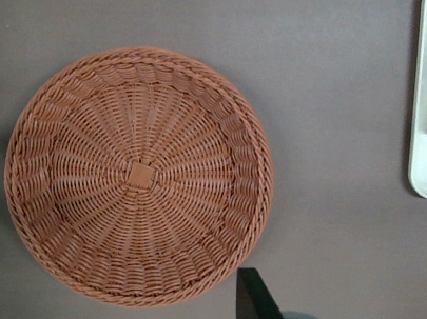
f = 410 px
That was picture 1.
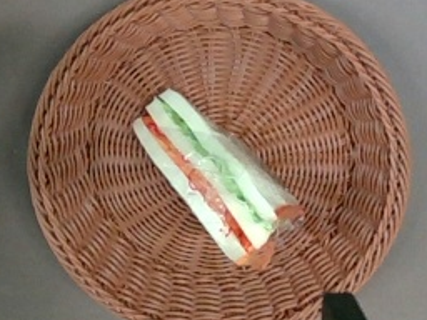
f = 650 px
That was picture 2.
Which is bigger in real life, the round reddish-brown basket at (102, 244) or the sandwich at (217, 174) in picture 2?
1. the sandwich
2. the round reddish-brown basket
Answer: 2
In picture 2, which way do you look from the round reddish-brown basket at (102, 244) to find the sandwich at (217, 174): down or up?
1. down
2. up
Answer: 2
